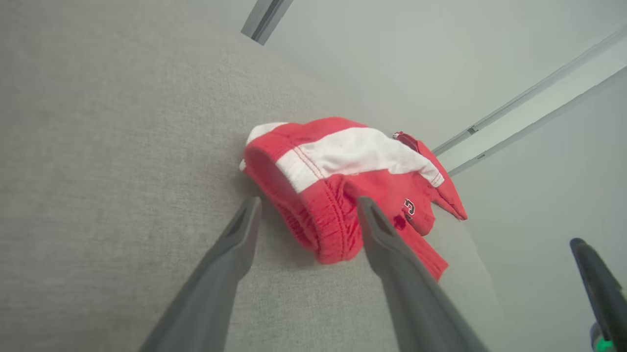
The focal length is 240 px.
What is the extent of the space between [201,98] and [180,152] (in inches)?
2.39

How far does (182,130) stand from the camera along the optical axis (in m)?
0.160

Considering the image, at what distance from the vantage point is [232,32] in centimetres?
29.5

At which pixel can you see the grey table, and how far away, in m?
[97, 146], 0.120 m

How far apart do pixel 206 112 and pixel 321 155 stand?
0.349 feet

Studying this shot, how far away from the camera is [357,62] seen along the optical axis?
748 millimetres

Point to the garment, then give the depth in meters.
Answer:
[353, 152], 0.148 meters

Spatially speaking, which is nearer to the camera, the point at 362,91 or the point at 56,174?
the point at 56,174

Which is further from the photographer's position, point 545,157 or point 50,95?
point 545,157

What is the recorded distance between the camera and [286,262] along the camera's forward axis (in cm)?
16.8

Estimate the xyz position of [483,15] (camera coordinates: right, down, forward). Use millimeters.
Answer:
(510, -520, 691)

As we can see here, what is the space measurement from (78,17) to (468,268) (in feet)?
1.882

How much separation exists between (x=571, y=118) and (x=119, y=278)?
137.9 cm

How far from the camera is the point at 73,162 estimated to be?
0.110m

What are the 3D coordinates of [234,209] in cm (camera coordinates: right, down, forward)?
(-5.2, 1.4, 15.7)

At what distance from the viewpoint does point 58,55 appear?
12.9cm

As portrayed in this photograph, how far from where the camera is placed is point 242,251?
0.080 m

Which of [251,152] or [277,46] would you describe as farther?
[277,46]

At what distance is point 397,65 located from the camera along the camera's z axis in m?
0.782
